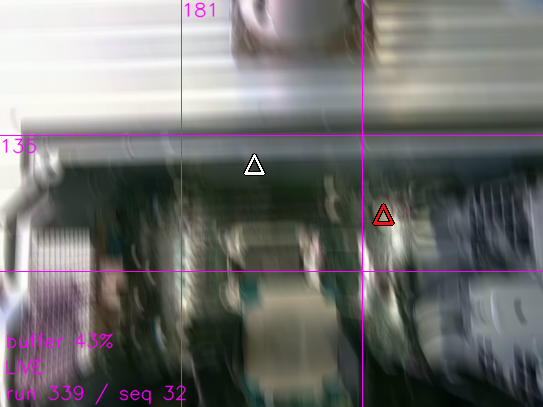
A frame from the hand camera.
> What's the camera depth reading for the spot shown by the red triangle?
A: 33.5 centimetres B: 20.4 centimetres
A
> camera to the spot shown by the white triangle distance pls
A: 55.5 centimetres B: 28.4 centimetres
B
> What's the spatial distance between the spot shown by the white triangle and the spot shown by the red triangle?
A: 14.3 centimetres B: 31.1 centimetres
A
